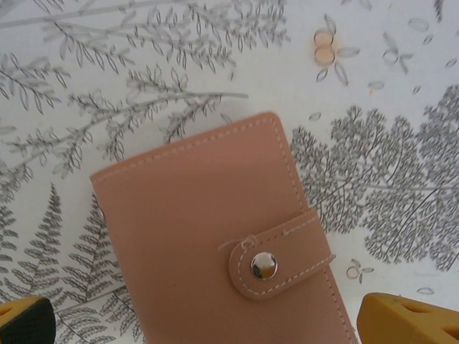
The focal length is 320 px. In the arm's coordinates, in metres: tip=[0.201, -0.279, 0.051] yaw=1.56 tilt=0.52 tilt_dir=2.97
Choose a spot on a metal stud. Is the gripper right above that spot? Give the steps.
Metal stud: at (263, 265)
Going straight down, the gripper lands at: (199, 291)
Error right in the picture ≈ 0.023 m
Error up in the picture ≈ 0.009 m
Picture right, in the arm's axes = (cos(yaw), sin(yaw)) = (cos(1.56), sin(1.56)) = (0.011, 1.000)
Picture up, in the arm's axes = (-sin(yaw), cos(yaw)) = (-1.000, 0.011)
Move = error right · picture right + error up · picture up = 0.023 · (0.011, 1.000) + 0.009 · (-1.000, 0.011) = (-0.009, 0.023) m
Goal = tip + move = (0.201, -0.279) + (-0.009, 0.023) = (0.192, -0.256) m
Distance to move = √((-0.009)² + 0.023²) = 0.025 m
Lined up (within 0.02 m)? 0.025 ≥ 0.02, so no
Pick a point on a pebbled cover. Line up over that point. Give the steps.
Pebbled cover: at (213, 198)
Going straight down, the gripper lands at: (199, 291)
Error right in the picture ≈ 0.006 m
Error up in the picture ≈ 0.035 m
Picture right, in the arm's axes = (cos(yaw), sin(yaw)) = (cos(1.56), sin(1.56)) = (0.011, 1.000)
Picture up, in the arm's axes = (-sin(yaw), cos(yaw)) = (-1.000, 0.011)
Move = error right · picture right + error up · picture up = 0.006 · (0.011, 1.000) + 0.035 · (-1.000, 0.011) = (-0.035, 0.006) m
Goal = tip + move = (0.201, -0.279) + (-0.035, 0.006) = (0.166, -0.273) m
Distance to move = √((-0.035)² + 0.006²) = 0.036 m
Lined up before the move (within 0.02 m)? 0.036 ≥ 0.02, so no
